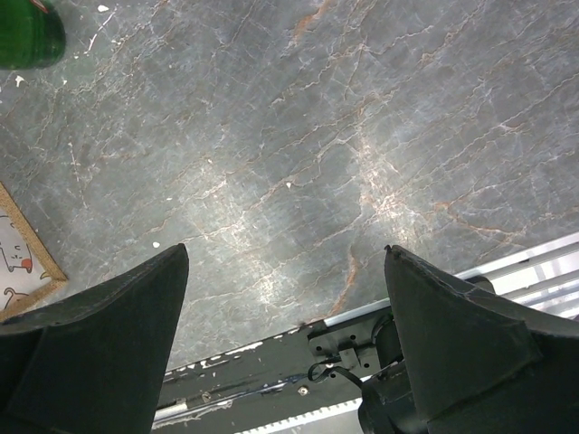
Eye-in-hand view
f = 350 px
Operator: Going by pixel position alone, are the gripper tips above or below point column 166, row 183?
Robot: The gripper tips appear below point column 166, row 183 in the photo.
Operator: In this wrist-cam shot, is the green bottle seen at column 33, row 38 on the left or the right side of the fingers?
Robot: Going by the photo, left.
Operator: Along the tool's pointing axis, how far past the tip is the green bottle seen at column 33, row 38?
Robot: Around 20.9 centimetres to go.
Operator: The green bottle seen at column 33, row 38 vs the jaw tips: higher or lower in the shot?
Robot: The green bottle seen at column 33, row 38 is higher in the shot.
